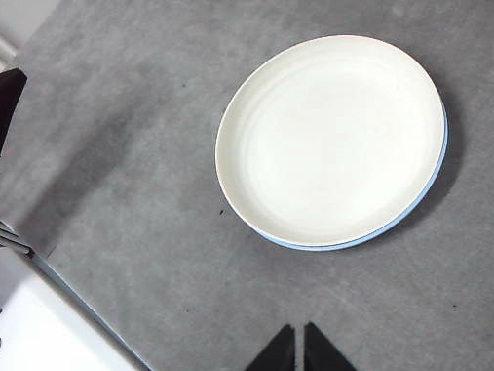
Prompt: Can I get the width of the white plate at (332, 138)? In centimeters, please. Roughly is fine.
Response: Best guess: 20 cm.

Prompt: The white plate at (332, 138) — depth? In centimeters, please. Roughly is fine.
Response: It's 41 cm away.

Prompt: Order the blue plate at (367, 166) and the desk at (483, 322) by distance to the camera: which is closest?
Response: The desk.

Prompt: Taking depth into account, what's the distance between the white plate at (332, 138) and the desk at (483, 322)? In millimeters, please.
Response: Close to 205 mm.

